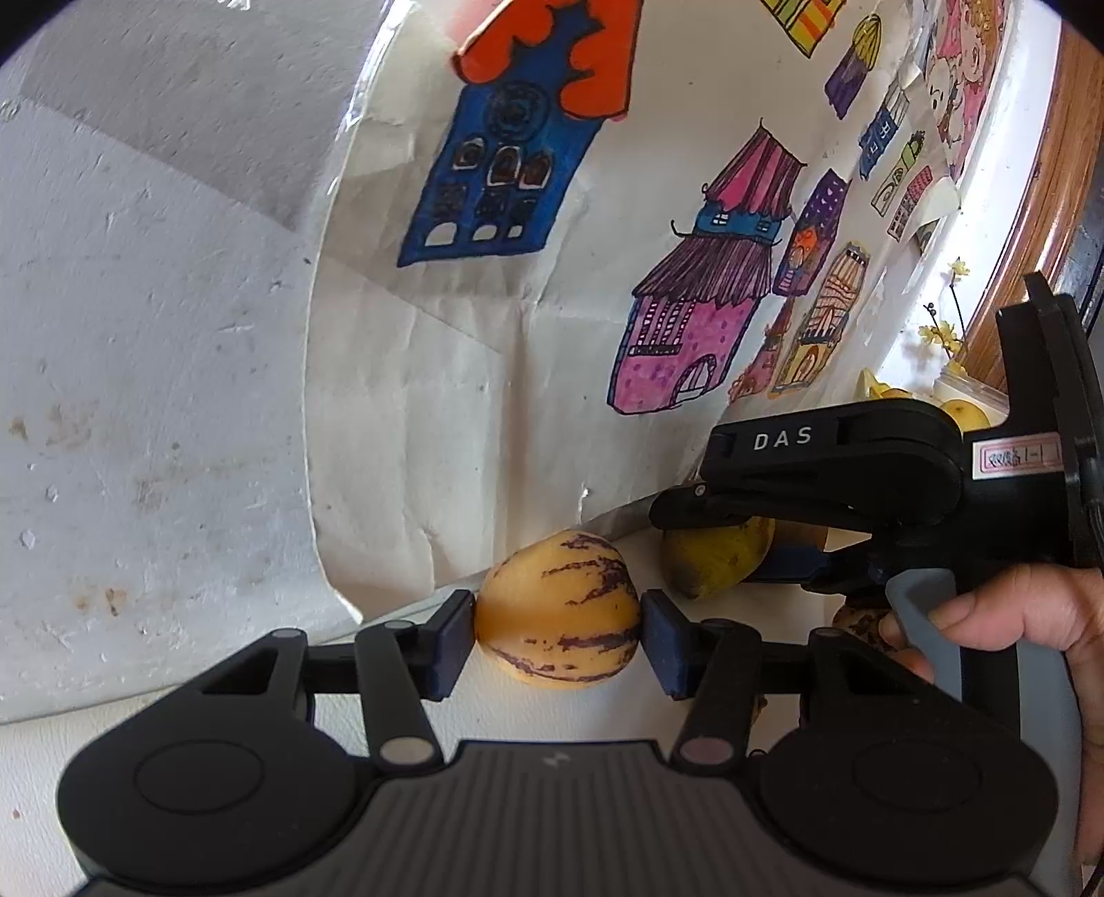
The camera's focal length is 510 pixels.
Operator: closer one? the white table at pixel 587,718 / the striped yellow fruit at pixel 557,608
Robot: the striped yellow fruit
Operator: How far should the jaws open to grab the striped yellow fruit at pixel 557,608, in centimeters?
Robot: around 4.7 centimeters
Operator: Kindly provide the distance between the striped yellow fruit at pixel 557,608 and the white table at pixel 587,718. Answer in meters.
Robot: around 0.056 meters
